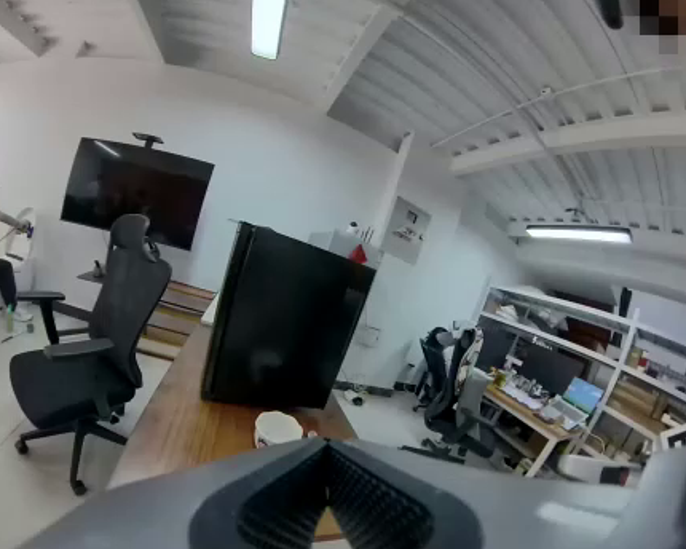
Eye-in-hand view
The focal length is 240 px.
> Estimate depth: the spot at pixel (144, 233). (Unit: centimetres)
79.4
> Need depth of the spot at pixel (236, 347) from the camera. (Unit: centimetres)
55.1
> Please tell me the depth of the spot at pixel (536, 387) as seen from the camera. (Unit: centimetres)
186.8
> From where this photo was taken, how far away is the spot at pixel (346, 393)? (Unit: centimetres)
231.2
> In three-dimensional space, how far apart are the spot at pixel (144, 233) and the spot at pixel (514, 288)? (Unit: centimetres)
409.6
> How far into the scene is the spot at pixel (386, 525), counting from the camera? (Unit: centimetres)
5.5
